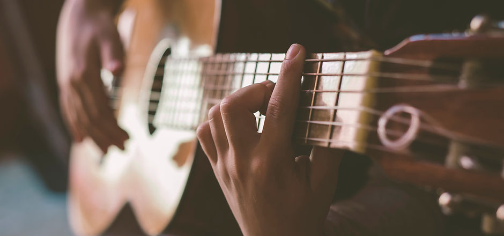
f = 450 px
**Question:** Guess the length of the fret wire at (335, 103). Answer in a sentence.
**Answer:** I make the fret wire at (335, 103) about 4.1 cm.

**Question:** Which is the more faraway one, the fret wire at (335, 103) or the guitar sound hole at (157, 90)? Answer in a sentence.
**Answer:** The guitar sound hole is deeper.

